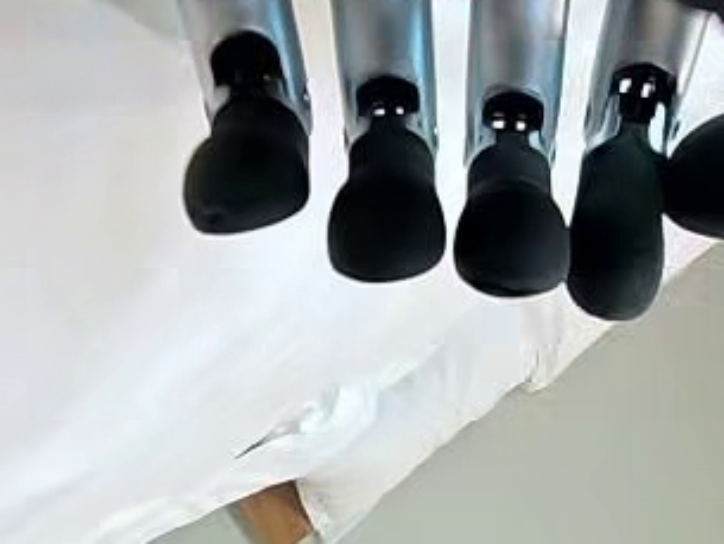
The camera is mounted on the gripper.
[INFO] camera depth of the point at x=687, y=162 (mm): 115
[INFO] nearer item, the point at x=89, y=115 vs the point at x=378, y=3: point at x=378, y=3
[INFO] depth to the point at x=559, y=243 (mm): 110
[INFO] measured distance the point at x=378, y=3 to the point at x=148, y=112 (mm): 74
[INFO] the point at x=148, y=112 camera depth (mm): 173
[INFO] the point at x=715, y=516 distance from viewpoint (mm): 935
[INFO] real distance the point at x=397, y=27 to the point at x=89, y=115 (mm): 75
